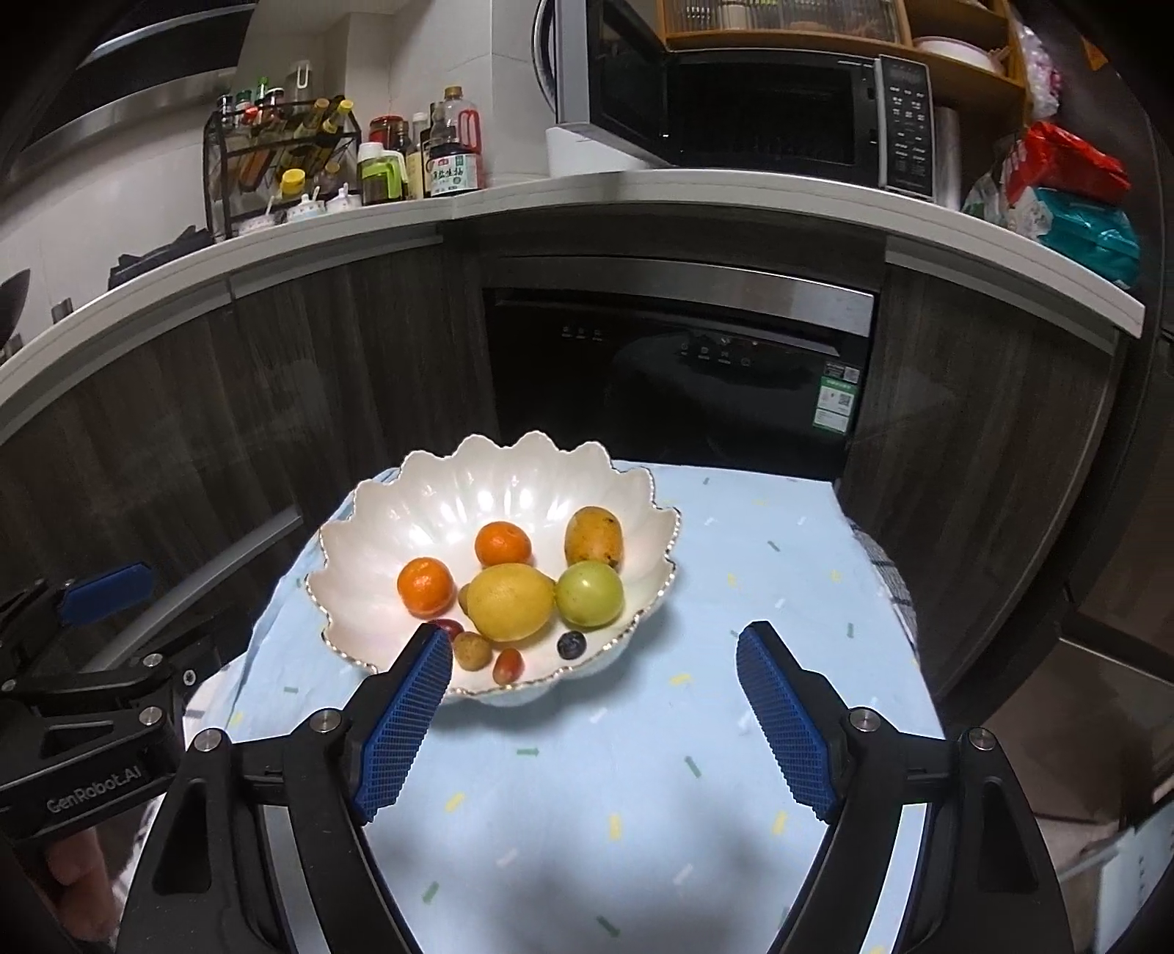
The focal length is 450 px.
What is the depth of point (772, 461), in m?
0.558
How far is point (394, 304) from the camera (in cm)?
59.1
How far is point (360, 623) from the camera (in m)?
0.293
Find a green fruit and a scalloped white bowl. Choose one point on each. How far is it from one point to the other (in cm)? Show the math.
Green fruit: pixel (588, 594), depth: about 30.2 cm
Scalloped white bowl: pixel (438, 501), depth: about 40.8 cm
Gap across the image: about 15.6 cm
Depth gap = 40.8 - 30.2 = 10.6 cm
Straight-line distance = sqrt(gap across the image^2 + depth gap^2) = sqrt(15.6^2 + 10.6^2) = 18.9 cm
